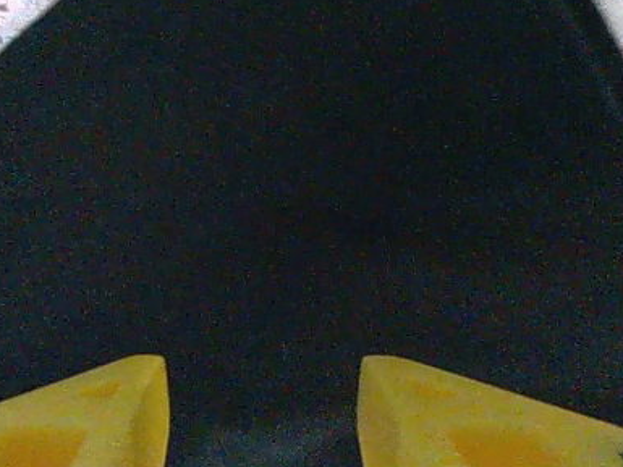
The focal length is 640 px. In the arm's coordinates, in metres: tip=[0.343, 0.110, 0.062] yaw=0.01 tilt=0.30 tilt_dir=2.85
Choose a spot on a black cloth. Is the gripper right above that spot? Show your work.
Black cloth: at (332, 122)
Where the gripper would land: (326, 230)
Offset right in the image ≈ 0.000 m
Offset up in the image ≈ 0.025 m
Image right, in the arm's axes = (cos(yaw), sin(yaw)) = (cos(0.01), sin(0.01)) = (1.000, 0.010)
Image up, in the arm's axes = (-sin(yaw), cos(yaw)) = (-0.010, 1.000)
Move = offset right * image right + offset up * image up = 0.000 * (1.000, 0.010) + 0.025 * (-0.010, 1.000) = (0.000, 0.025) m
New position = tip + move = (0.343, 0.110) + (0.000, 0.025) = (0.343, 0.135) m
Length of the move = sqrt(0.000^2 + 0.025^2) = 0.025 m
Lined up (within 0.02 m)? 0.025 >= 0.02, so no
